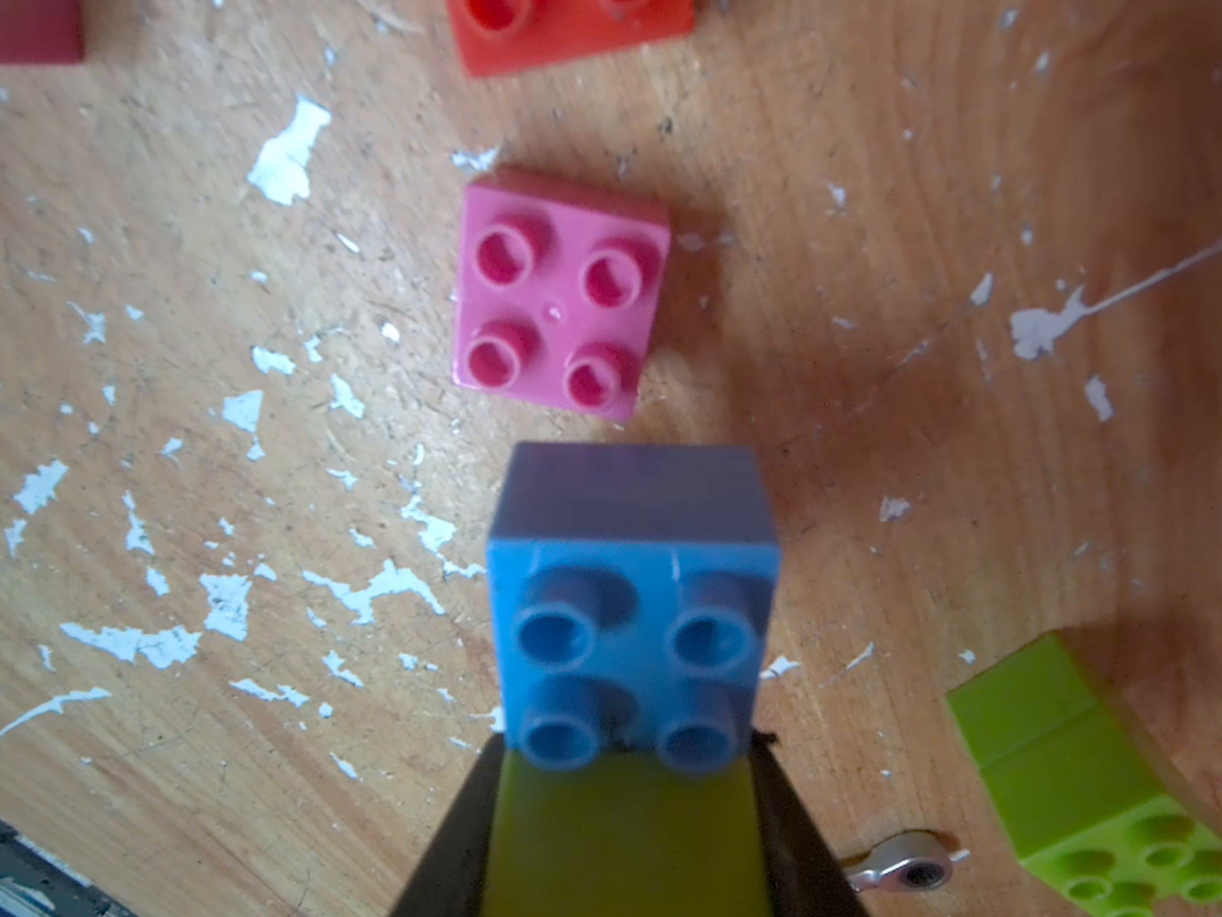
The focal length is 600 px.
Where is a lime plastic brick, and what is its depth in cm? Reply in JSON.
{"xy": [627, 854], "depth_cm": 6.7}
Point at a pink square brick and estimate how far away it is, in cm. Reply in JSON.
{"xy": [562, 253], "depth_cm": 9.1}
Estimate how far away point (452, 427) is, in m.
0.129
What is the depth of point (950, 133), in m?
0.099
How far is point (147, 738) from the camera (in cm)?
18.4
